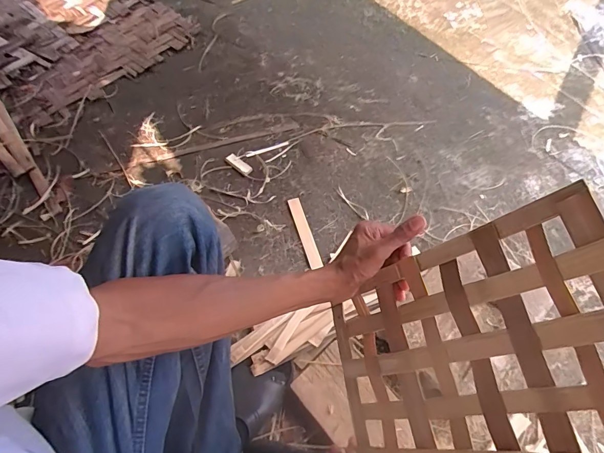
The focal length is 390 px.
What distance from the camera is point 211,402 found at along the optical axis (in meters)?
0.518

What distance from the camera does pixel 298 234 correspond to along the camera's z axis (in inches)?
34.63

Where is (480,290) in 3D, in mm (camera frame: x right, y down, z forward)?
(181, 65, 392)

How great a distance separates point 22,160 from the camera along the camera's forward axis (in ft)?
3.060

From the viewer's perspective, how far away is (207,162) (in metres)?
0.963

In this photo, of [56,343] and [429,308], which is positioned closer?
[56,343]

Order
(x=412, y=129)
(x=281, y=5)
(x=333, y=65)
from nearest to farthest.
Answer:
(x=412, y=129) < (x=333, y=65) < (x=281, y=5)

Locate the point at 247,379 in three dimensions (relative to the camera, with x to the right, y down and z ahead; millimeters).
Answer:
(-94, 267, 672)

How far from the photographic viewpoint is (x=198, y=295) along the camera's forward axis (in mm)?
393

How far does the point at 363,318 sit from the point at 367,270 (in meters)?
0.101

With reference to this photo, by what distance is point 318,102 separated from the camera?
3.580 ft

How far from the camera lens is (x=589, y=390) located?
0.312 meters

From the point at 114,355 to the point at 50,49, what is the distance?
1149 millimetres

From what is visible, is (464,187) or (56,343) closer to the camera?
(56,343)

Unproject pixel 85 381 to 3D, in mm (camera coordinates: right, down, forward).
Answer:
(-220, 156, 392)

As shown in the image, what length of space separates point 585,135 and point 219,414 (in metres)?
1.150

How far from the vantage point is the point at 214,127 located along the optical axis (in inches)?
40.67

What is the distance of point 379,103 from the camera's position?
1101 millimetres

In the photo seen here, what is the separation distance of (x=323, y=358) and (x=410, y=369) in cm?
25.9

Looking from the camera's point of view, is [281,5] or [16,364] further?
[281,5]

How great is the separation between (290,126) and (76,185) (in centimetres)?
54.7

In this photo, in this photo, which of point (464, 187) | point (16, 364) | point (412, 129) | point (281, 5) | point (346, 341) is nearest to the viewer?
point (16, 364)

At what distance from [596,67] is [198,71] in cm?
120.5
